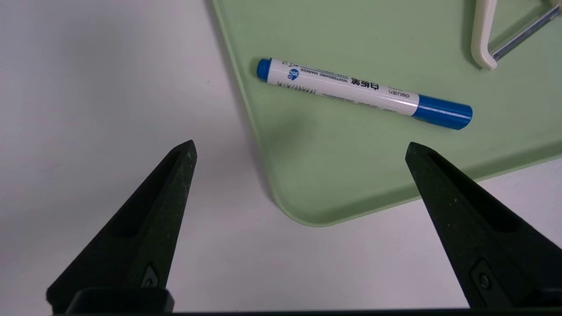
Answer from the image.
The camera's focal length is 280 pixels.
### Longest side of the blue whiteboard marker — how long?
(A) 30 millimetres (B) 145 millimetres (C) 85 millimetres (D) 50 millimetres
B

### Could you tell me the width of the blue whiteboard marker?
15 millimetres

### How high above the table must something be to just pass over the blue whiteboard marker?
18 millimetres

